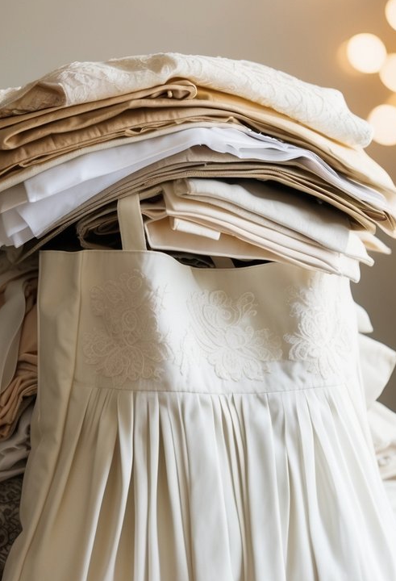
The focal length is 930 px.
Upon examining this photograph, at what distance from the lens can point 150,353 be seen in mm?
1239

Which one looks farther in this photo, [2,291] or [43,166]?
[2,291]

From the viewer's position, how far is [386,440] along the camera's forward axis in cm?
171

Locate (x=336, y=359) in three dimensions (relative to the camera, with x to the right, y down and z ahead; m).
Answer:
(0.20, 0.10, 1.35)

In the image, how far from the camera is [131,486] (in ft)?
4.05

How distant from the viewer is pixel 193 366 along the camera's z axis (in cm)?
126

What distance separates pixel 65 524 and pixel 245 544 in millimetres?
240

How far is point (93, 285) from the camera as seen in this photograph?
126 cm

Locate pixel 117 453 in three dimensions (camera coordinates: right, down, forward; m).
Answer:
(-0.11, 0.21, 1.24)

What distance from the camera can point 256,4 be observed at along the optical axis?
264 cm

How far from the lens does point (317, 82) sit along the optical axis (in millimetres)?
2676

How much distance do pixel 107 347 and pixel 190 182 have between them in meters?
0.25

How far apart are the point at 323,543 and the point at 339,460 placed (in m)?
0.12

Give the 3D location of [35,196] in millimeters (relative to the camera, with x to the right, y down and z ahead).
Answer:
(-210, -122, 1203)

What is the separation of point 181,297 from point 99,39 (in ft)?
5.05

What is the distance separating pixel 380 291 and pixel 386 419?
104cm

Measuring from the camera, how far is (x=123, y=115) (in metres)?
1.23

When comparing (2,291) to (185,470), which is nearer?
(185,470)

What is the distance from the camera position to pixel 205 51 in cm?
263

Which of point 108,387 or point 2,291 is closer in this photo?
point 108,387

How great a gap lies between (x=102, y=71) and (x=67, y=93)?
61 mm
